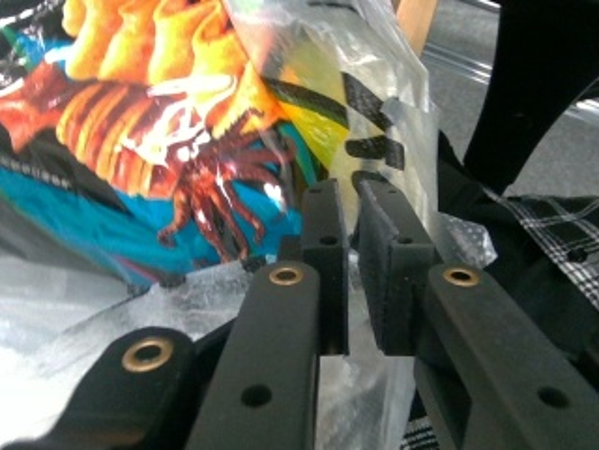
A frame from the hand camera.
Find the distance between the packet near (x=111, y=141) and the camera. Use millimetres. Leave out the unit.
154
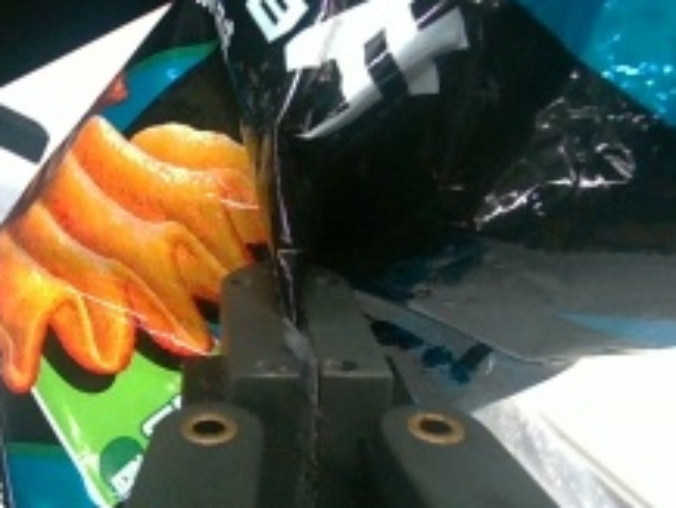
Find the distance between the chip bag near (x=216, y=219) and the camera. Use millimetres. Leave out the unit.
117
